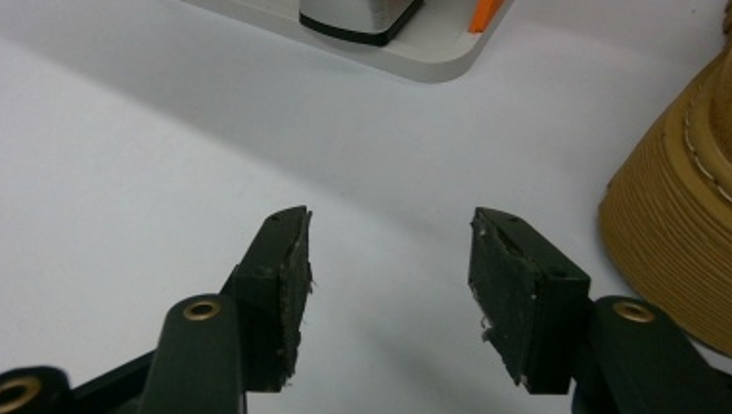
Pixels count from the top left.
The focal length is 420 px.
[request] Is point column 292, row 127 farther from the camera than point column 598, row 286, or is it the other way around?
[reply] Between point column 292, row 127 and point column 598, row 286, the more distant from the lens is point column 292, row 127.
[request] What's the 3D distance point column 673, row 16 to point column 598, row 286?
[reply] Point column 673, row 16 and point column 598, row 286 are 0.169 m apart.
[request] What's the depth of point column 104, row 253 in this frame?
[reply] Point column 104, row 253 has a depth from the camera of 0.159 m.
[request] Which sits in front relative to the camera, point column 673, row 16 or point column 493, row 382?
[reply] When point column 673, row 16 and point column 493, row 382 are compared by distance to the camera, the closer is point column 493, row 382.
